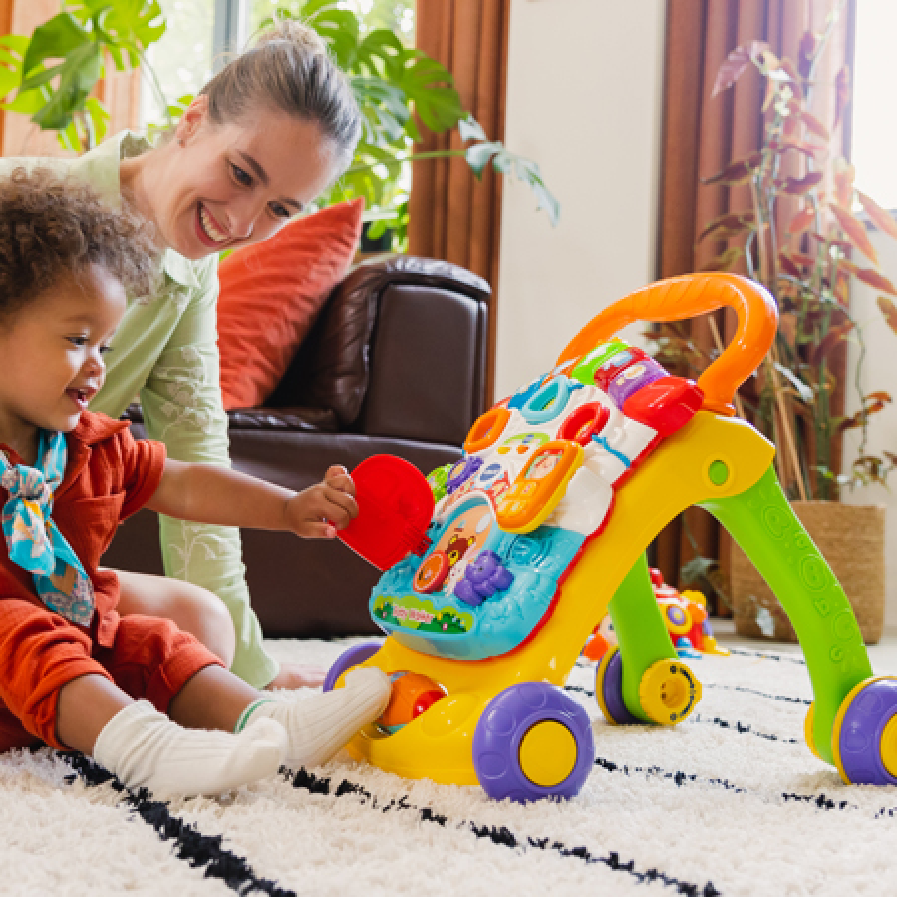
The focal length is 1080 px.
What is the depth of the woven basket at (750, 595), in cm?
212.3
